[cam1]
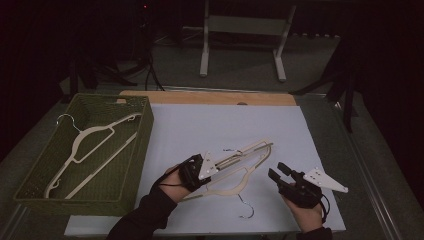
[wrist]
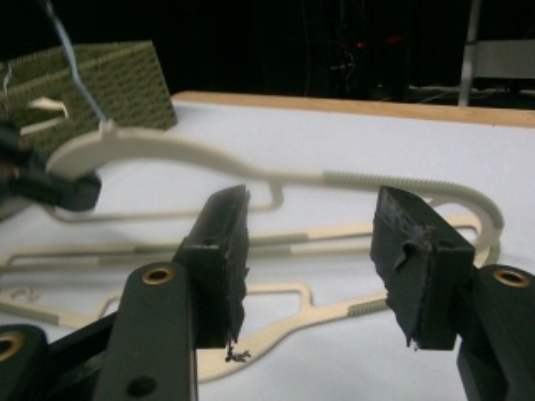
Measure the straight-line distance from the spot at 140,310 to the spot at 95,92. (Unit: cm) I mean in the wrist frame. Estimated: 46.6 cm.
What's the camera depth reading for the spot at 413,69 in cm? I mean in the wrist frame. 187.4 cm from the camera.
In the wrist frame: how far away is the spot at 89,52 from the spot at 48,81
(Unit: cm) The distance is about 21.5 cm.
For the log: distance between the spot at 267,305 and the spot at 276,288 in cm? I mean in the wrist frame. roughly 1.4 cm
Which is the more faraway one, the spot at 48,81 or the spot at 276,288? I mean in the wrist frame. The spot at 48,81 is the farther one.
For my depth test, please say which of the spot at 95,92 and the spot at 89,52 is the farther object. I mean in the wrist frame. The spot at 89,52 is further.
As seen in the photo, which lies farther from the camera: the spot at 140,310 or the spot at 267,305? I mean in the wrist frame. It would be the spot at 267,305.
